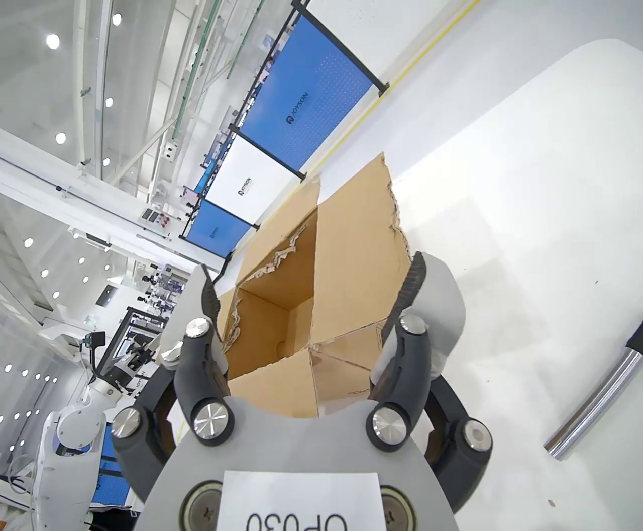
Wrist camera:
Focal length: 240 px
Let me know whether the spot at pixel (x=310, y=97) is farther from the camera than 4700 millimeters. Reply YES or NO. NO
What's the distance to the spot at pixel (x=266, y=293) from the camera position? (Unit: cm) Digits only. 57.3
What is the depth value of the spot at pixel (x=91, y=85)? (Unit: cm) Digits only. 400.2
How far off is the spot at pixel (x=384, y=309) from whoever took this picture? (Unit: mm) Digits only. 196
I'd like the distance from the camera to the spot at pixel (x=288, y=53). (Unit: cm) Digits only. 230.9
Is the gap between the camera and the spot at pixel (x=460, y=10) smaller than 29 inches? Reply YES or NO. NO
